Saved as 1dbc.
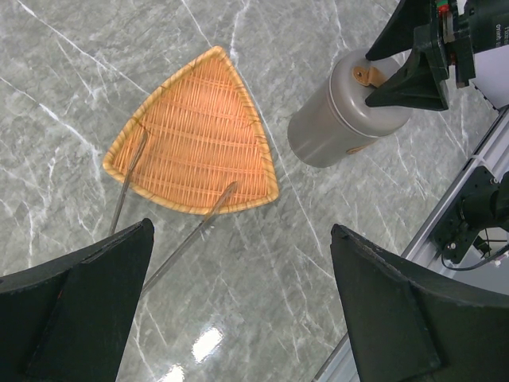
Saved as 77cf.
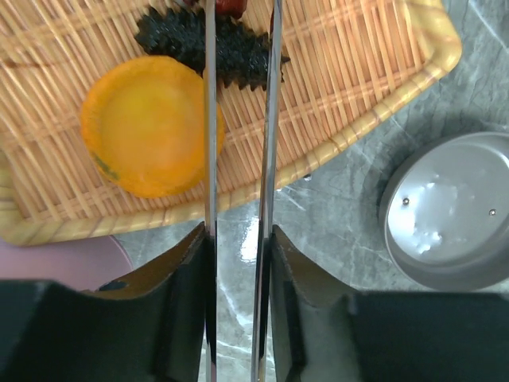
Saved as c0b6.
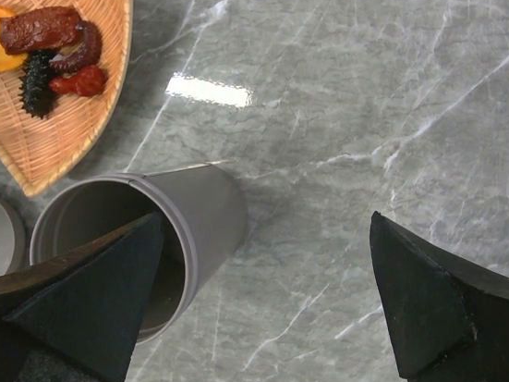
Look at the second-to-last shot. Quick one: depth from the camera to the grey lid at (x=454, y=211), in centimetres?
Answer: 22.3cm.
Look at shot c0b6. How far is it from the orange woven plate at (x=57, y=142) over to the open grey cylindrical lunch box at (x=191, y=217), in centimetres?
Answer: 22.3cm.
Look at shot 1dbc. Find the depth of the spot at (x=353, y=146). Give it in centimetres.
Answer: 40.2cm.
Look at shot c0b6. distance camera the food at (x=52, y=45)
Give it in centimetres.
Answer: 35.1cm.
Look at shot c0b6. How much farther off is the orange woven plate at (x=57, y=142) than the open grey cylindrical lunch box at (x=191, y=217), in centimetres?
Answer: 14.4cm.
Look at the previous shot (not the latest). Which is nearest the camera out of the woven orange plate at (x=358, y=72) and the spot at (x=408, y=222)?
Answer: The woven orange plate at (x=358, y=72).
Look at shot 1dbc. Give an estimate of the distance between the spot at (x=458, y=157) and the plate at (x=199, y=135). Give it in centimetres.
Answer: 49.2cm.
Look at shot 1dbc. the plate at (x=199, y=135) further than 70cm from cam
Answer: No.
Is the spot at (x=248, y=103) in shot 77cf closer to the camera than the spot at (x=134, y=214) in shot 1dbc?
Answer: Yes.
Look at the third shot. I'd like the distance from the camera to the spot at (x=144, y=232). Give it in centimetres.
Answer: 13.4cm.
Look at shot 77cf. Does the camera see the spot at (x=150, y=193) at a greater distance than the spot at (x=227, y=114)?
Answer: No.
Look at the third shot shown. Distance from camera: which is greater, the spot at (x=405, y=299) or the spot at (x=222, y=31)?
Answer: The spot at (x=222, y=31).
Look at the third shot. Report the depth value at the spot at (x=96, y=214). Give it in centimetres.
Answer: 27.3cm.
